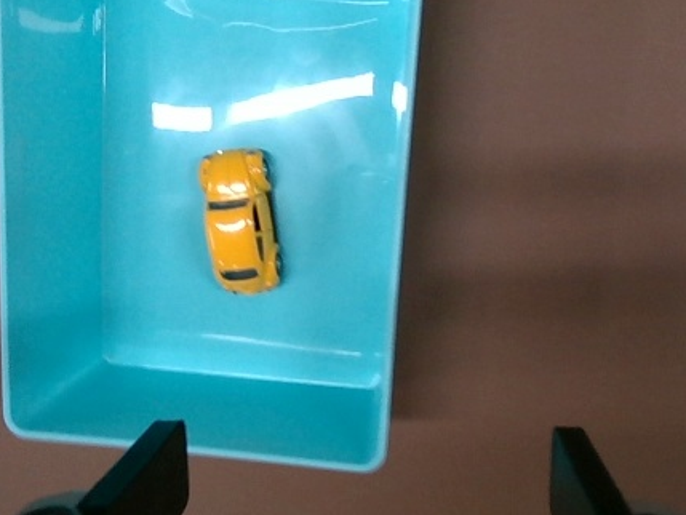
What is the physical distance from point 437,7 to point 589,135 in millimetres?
140

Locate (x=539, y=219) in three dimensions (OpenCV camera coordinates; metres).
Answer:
(0.143, -0.027, 0.438)

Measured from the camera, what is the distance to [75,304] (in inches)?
18.47

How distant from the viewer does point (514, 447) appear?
1.556 ft

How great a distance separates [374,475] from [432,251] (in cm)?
18.5

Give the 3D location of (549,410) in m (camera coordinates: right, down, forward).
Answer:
(0.157, 0.117, 0.464)

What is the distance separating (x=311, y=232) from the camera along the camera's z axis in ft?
1.53

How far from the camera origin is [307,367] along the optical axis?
0.49m

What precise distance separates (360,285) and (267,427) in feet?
0.39

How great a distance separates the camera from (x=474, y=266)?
451 mm

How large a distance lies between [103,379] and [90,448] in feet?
0.26

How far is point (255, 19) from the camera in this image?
44.3 cm

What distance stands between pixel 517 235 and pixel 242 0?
259mm

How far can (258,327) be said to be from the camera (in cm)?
48.8

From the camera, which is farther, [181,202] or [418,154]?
[181,202]

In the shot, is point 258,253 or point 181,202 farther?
point 181,202

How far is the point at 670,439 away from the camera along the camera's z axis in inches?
17.91

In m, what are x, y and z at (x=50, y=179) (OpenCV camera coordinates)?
(-0.191, -0.052, 0.426)

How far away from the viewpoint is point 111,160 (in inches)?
18.83

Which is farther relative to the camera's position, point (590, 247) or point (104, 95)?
point (104, 95)

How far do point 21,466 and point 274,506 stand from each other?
0.683 feet
